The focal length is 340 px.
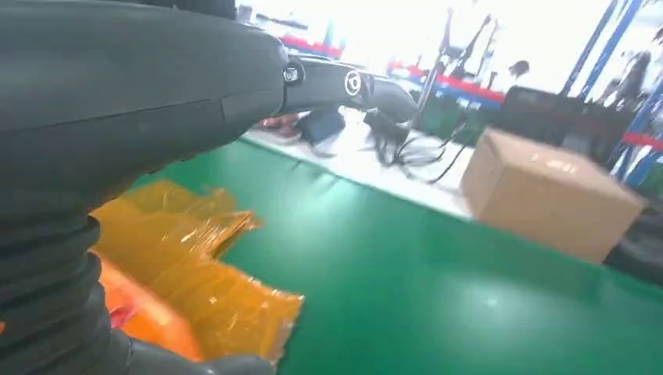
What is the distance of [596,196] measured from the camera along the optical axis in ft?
1.577

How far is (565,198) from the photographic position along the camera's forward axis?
0.494 metres

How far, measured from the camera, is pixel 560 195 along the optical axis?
495mm

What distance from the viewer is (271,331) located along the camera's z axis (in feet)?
0.851

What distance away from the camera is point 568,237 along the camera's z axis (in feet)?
1.682

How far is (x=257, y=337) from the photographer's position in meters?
0.251

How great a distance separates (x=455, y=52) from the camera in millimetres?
2230

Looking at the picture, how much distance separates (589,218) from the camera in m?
0.494

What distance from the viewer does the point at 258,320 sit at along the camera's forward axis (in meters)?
0.265
